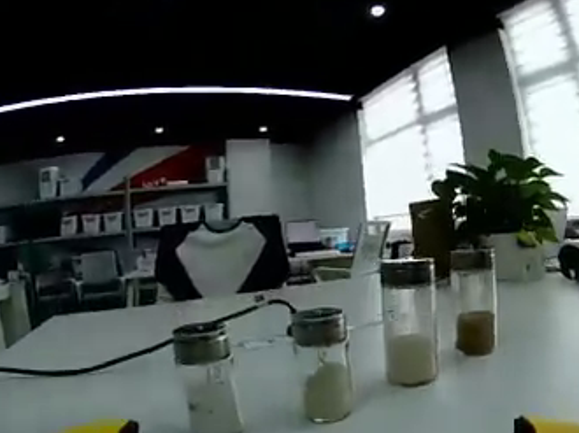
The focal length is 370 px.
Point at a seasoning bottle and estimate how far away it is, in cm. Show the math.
Location: (406, 277)
Edges: (385, 323), (436, 320)
Apparent size = sqrt((436 - 385)**2 + (323 - 320)**2) = 51 px
Actual size ~ 5.0 cm
Distance from the camera = focal length * actual size / apparent size = 370 * 5.0 / 51 = 36.3 cm
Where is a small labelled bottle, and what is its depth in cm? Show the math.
Location: (320, 330)
Edges: (300, 368), (347, 362)
Apparent size = sqrt((347 - 300)**2 + (368 - 362)**2) = 47 px
Actual size ~ 3.8 cm
Distance from the camera = focal length * actual size / apparent size = 370 * 3.8 / 47 = 29.9 cm
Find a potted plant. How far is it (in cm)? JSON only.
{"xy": [502, 204], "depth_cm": 92.1}
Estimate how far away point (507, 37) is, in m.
2.33
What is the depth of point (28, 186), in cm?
388.7
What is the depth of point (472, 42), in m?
2.61
